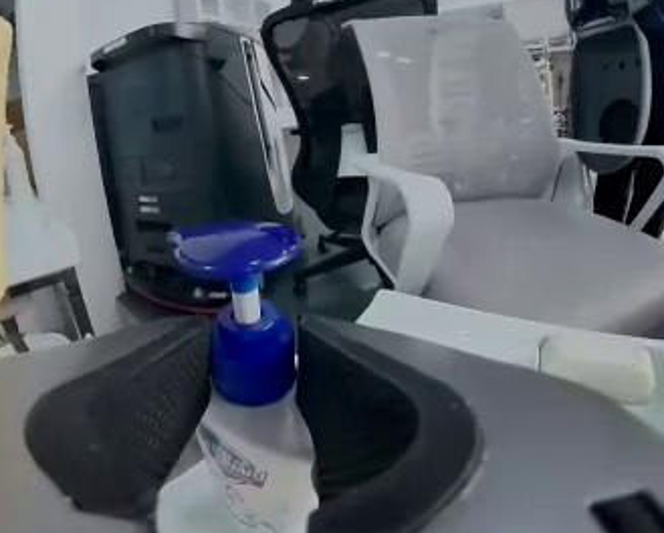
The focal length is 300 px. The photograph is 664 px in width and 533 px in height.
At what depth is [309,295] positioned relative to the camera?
122.8 centimetres

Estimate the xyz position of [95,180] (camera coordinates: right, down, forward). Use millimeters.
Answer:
(-901, -284, 914)

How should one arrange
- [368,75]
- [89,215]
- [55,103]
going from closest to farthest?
[368,75]
[55,103]
[89,215]

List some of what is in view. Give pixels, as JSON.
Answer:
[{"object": "dispenser", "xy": [257, 463]}]

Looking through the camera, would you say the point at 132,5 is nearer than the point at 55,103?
No

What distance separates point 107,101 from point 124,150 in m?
0.208

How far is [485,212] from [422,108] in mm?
256

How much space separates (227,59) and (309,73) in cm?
30.9

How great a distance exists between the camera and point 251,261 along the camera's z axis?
0.088 m

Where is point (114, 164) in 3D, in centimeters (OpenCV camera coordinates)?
(-81.8, -34.9, 91.4)

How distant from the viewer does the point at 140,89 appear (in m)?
0.742

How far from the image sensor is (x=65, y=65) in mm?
655

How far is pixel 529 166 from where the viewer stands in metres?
0.680

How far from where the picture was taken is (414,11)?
23.68 inches

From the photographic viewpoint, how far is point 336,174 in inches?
34.97

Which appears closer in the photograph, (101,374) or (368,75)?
(101,374)

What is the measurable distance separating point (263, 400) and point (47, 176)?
3.966 feet

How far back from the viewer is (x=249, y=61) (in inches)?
36.53
